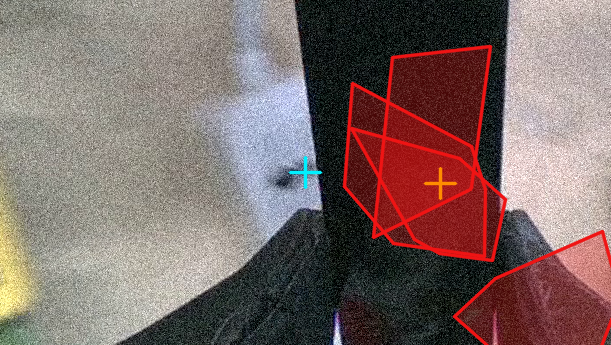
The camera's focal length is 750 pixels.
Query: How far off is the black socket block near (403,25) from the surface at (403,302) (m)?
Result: 0.055m.
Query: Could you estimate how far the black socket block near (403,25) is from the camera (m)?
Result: 0.106m.
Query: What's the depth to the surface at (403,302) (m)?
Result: 0.137m.
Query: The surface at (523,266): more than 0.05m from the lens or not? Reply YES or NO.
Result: YES.
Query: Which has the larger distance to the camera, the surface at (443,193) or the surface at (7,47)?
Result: The surface at (7,47).
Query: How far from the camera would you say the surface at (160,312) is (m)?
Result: 0.278m.
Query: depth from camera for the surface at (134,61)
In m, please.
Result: 0.266m.
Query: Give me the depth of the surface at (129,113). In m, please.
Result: 0.267m.
